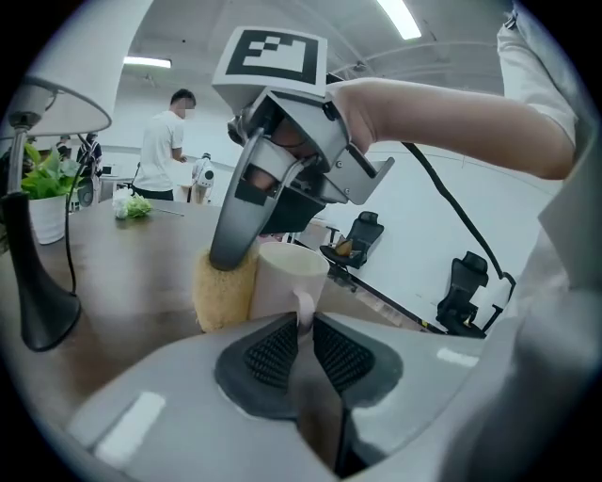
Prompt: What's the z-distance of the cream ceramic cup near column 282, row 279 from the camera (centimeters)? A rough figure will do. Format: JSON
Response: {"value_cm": 10}

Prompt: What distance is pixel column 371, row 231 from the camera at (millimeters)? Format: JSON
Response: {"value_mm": 1856}

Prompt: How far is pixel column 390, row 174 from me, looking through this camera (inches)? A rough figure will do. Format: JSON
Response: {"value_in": 70}

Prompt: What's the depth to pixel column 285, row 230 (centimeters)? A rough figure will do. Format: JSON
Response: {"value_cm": 15}

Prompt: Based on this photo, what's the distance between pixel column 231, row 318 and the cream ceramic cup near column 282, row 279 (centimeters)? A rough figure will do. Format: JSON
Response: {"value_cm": 8}

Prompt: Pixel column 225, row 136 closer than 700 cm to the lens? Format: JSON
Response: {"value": true}

